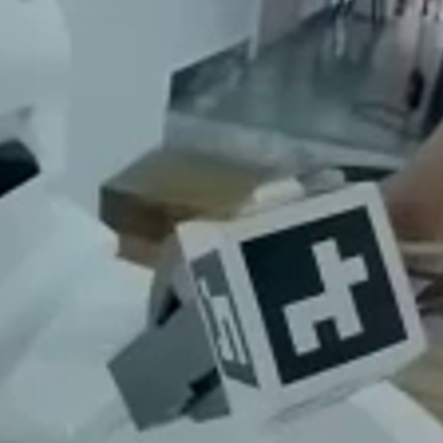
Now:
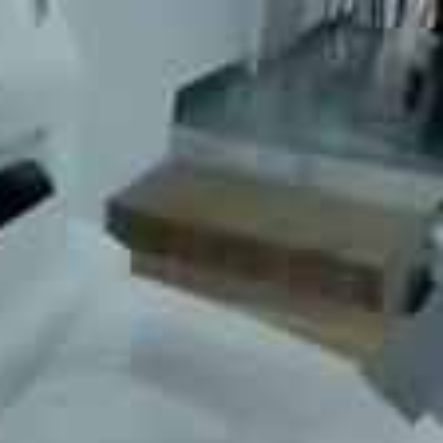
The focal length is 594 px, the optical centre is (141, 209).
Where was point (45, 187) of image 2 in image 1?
[29, 168]
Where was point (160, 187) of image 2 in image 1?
[153, 173]
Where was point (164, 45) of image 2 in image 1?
[158, 31]
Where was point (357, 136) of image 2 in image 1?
[357, 124]
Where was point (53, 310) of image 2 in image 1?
[36, 294]
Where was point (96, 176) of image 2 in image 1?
[87, 160]
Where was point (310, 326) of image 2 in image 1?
hidden
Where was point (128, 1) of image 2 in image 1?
out of view
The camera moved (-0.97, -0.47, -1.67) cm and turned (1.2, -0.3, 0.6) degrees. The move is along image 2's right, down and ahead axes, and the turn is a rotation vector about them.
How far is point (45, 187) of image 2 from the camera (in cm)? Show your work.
Same point in image 1: (29, 168)
Lens distortion: small
Corrected for the turn = (29, 168) rotated by (-1.2, 0.3, -0.6) degrees = (32, 182)
Shift in x = 32 - 45 = -13 px
Pixels from centre = 32 - 141 = -109 px
Depth = (focal length * move right - pixels from centre * move ahead) / shift = (594 * (-0.97) - (-109) * (-1.67)) / (-13) = (-576.18 - 182.03) / (-13) = -758.21 / (-13) = 58.3 cm
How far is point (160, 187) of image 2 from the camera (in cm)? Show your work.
Same point in image 1: (153, 173)
Lens distortion: small
Corrected for the turn = (153, 173) rotated by (-1.2, 0.3, -0.6) degrees = (156, 185)
Shift in x = 156 - 160 = -4 px, too small to triangulate
Estimated depth: about 147.0 cm
